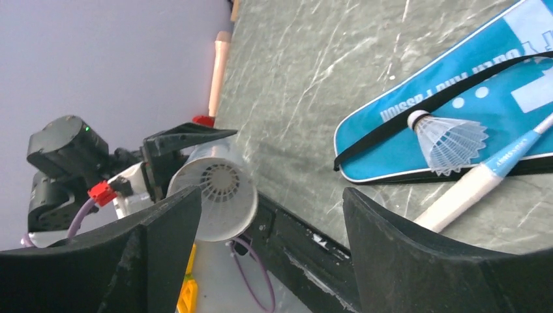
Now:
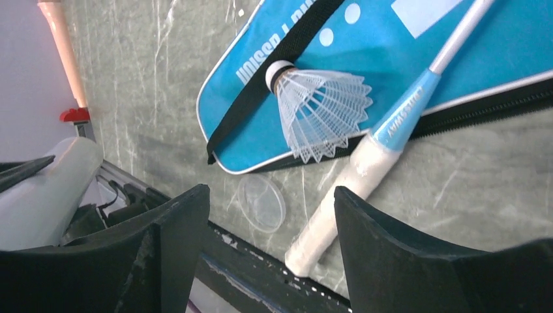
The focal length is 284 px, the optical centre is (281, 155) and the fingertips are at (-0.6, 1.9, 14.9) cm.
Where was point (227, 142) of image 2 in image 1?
[354, 158]
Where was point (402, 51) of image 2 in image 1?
[512, 119]
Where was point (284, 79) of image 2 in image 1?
[427, 120]
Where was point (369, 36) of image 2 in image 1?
[491, 107]
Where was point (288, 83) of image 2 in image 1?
[432, 122]
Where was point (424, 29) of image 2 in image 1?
[532, 108]
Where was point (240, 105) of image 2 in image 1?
[377, 133]
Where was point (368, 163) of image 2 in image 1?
[476, 182]
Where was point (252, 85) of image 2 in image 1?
[393, 122]
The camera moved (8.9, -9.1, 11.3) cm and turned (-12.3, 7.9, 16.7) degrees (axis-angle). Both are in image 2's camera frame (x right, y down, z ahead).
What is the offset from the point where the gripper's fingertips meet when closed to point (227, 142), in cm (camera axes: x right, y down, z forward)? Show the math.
Match in image 1: (354, 158)
Lens distortion: small
Without the rotation = (354, 158) rotated by (12.3, -7.9, -16.7) degrees = (304, 82)
Disparity in x = 304 - 227 = 77 px
Pixels from centre = 304 - 281 = 23 px
Depth = (focal length · move right - pixels from centre · move ahead) / disparity = (284 · 8.9 - 23 · 11.3) / 77 = (2527.6 - 259.9) / 77 = 2267.7 / 77 = 29.5 cm
Right of the camera = (x - centre x) · depth / focal length = (227 - 281) · 29.5 / 284 = -5.6 cm
Down from the camera = (y - centre y) · depth / focal length = (142 - 155) · 29.5 / 284 = -1.4 cm
From the fingertips = (right, down, depth) - fingertips = (-5.6, -1.4, 29.5) - (-0.6, 1.9, 14.9) = (-5.0, -3.3, 14.6) cm
Would the fingertips close on that exact spot? no
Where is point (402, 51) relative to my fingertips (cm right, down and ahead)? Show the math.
Match in image 1: (512, 119)
Lens distortion: small
Without the rotation = (512, 119) rotated by (12.3, -7.9, -16.7) degrees = (440, 2)
Disparity in y = 2 - 51 = -49 px
Pixels from centre = 2 - 155 = -153 px
Depth = (focal length · move down - pixels from centre · move ahead) / disparity = (284 · (-9.1) - (-153) · 11.3) / (-49) = (-2584.4 - (-1728.9)) / (-49) = -855.5 / (-49) = 17.5 cm
Right of the camera = (x - centre x) · depth / focal length = (402 - 281) · 17.5 / 284 = 7.5 cm
Down from the camera = (y - centre y) · depth / focal length = (51 - 155) · 17.5 / 284 = -6.4 cm
From the fingertips = (right, down, depth) - fingertips = (7.5, -6.4, 17.5) - (-0.6, 1.9, 14.9) = (8.1, -8.3, 2.6) cm
Would the fingertips close on that exact spot? no
